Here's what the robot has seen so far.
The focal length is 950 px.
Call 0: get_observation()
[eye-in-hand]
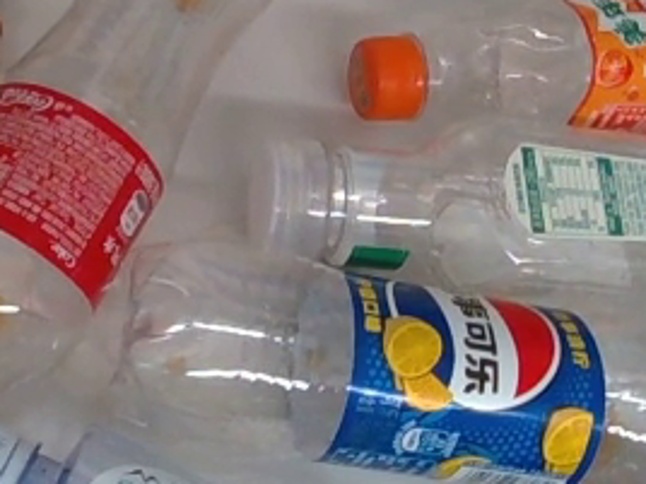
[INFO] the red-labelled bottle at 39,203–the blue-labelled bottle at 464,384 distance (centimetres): 12.7
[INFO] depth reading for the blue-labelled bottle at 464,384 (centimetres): 27.7
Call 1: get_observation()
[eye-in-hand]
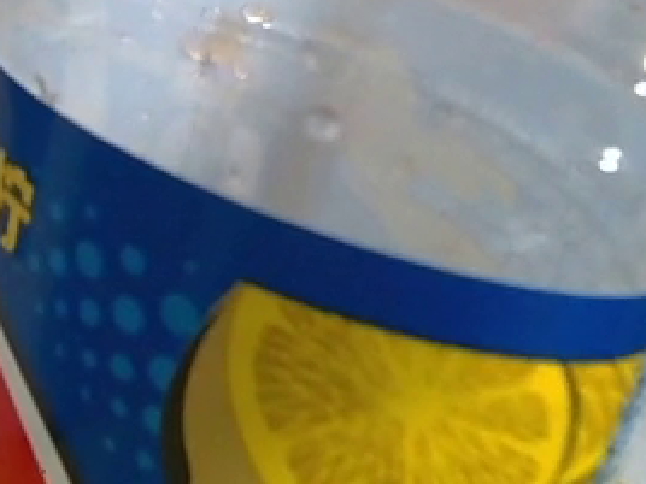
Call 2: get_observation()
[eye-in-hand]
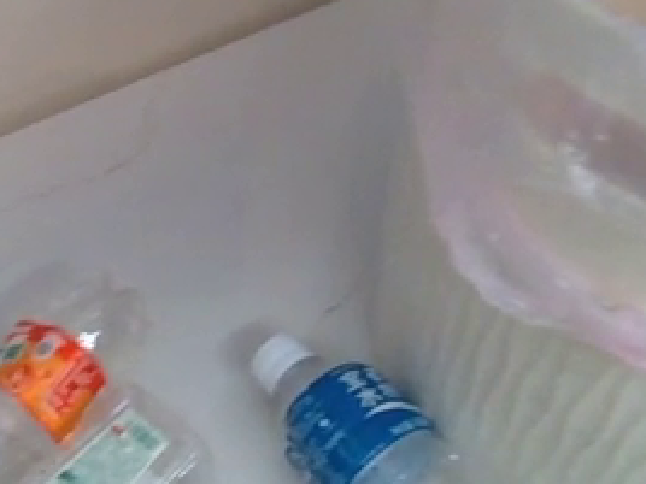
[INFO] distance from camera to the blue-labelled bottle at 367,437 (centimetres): 44.2
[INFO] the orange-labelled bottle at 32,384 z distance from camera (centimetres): 44.1
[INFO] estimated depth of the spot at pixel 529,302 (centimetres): 32.2
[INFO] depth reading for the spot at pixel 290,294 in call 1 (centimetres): 3.3
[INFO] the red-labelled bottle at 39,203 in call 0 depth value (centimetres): 24.9
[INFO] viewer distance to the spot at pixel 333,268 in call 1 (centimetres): 3.3
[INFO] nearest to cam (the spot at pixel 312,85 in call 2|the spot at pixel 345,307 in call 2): spot at pixel 345,307 in call 2
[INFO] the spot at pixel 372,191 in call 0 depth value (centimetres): 30.8
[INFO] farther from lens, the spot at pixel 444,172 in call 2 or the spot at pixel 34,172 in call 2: spot at pixel 34,172 in call 2
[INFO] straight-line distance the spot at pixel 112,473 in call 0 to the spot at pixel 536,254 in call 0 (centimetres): 14.5
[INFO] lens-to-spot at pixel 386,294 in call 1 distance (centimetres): 3.4
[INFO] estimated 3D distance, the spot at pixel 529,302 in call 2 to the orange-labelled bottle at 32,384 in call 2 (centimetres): 23.9
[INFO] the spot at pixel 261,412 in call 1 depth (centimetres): 3.4
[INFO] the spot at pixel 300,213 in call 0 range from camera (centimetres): 29.8
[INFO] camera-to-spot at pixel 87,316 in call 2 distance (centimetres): 46.8
